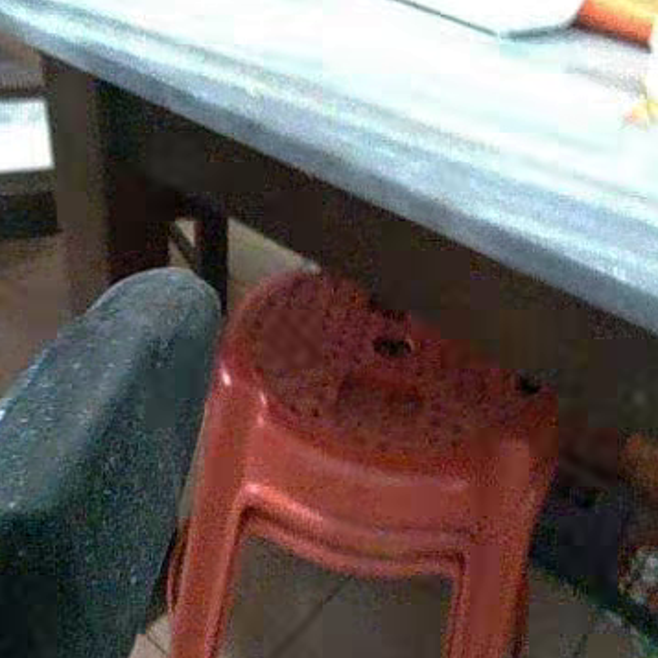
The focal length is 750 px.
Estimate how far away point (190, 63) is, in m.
0.425
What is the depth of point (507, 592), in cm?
62.5
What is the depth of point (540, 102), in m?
0.444
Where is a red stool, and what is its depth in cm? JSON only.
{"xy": [367, 446], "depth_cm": 55.0}
